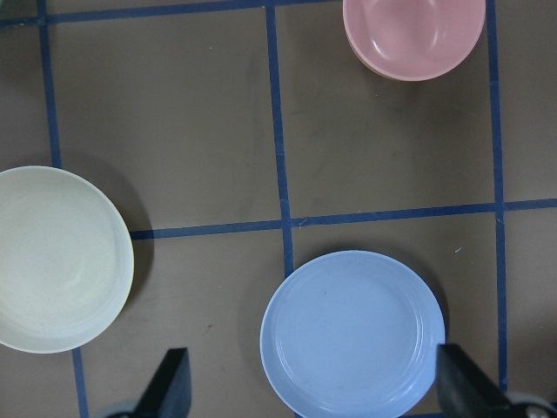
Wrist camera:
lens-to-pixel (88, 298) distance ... 0.447 metres
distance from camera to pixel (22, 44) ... 0.433 metres
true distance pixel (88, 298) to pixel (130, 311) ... 0.048 metres
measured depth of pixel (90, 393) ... 0.463 metres
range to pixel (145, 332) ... 0.458 metres
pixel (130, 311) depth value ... 0.456 metres
